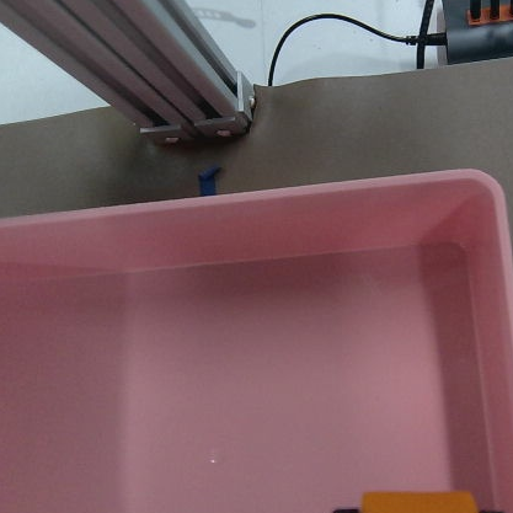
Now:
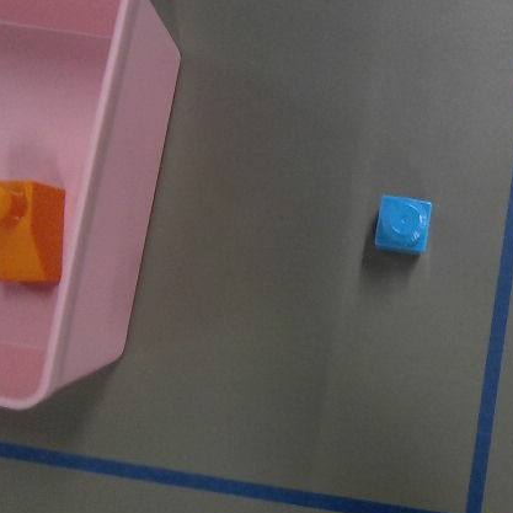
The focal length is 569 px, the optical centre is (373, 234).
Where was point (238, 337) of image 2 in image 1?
out of view
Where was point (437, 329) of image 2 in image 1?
out of view
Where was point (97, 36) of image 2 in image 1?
[363, 250]
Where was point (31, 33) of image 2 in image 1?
[284, 265]
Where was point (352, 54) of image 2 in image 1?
out of view
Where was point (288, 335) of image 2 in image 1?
out of view
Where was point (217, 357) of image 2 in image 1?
out of view
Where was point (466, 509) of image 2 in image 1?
out of view
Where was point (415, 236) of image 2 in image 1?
out of view
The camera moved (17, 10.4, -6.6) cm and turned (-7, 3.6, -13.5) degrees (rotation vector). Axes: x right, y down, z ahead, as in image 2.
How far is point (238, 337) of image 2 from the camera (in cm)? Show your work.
Match in image 1: out of view, so can't triangulate
Estimated depth: about 38.0 cm
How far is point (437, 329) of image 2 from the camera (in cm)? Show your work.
Match in image 1: out of view, so can't triangulate
Estimated depth: about 37.8 cm
